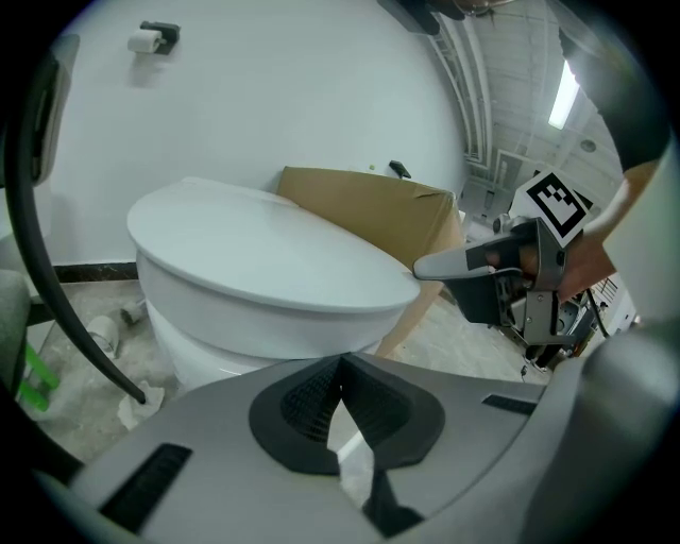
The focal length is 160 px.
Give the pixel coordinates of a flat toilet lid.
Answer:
[255, 251]

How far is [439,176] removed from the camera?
190.3cm

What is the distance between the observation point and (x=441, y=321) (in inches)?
52.95

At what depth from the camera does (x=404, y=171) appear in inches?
48.58

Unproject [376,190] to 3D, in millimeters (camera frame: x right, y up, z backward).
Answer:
(96, 207, -370)

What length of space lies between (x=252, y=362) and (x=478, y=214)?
199.85 inches

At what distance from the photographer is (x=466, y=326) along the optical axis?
140.2 centimetres

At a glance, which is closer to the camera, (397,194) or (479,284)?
(479,284)

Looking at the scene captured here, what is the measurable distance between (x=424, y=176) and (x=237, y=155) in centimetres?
196.3

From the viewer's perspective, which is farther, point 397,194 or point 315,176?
point 315,176

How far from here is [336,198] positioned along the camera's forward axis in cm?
46.2

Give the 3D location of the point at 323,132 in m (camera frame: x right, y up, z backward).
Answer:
(-0.083, 0.804, -0.740)

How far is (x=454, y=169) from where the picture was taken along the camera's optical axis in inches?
84.00

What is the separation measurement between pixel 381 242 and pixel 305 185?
41.6cm

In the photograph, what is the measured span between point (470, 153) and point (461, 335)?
3112 millimetres

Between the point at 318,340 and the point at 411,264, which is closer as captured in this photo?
the point at 318,340

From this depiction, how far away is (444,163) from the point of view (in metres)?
1.806

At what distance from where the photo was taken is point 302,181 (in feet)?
1.961
